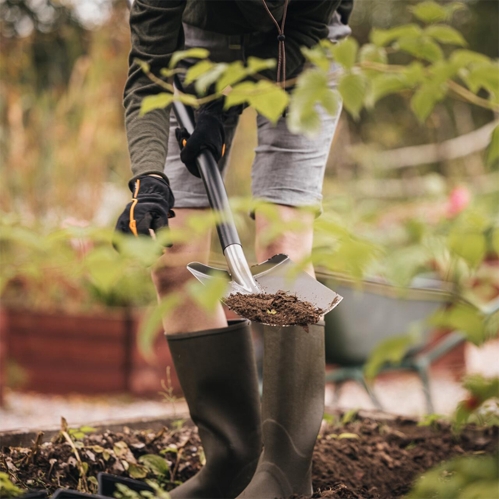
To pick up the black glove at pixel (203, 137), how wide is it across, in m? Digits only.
0.11
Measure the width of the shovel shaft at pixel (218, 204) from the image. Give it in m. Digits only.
0.03
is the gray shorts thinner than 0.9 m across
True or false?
True.
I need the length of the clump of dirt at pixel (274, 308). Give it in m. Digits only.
0.18
